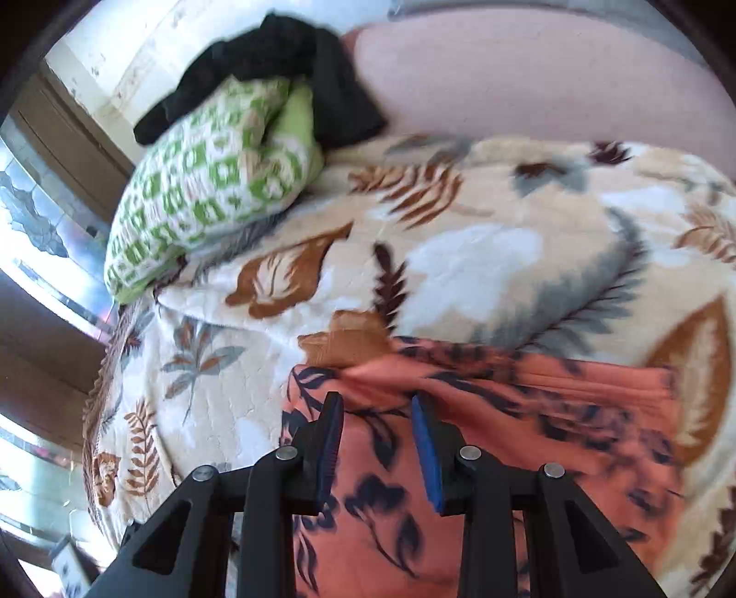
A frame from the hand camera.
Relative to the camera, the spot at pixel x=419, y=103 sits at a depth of 23.9 cm.
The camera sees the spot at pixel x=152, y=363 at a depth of 31.8 cm.
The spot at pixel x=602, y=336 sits 14.4 cm from the camera.
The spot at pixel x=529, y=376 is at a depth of 13.2 cm.
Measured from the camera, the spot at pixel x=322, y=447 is 8.3 cm away.
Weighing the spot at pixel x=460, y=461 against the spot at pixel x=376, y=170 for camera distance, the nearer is the spot at pixel x=460, y=461.
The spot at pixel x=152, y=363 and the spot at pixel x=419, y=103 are 48.5 cm apart.
